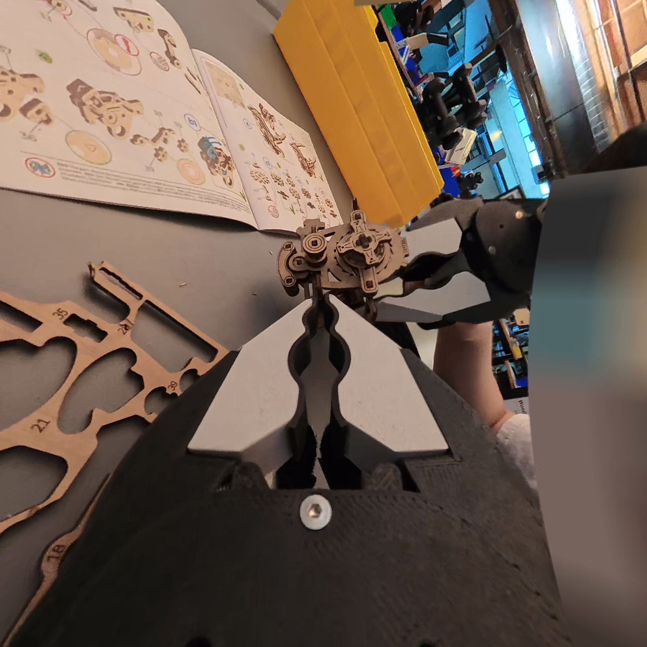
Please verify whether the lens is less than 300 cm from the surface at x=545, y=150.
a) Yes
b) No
b) No
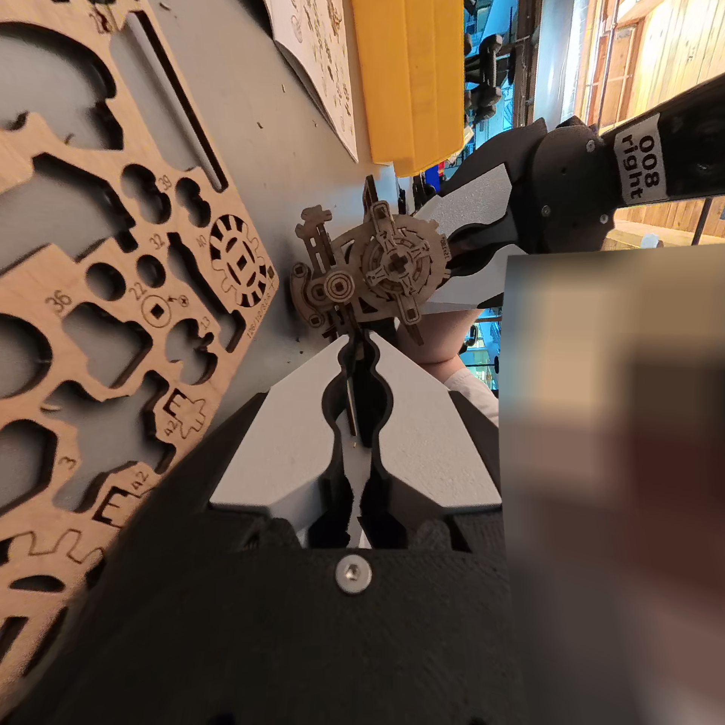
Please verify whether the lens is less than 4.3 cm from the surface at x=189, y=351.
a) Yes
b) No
b) No
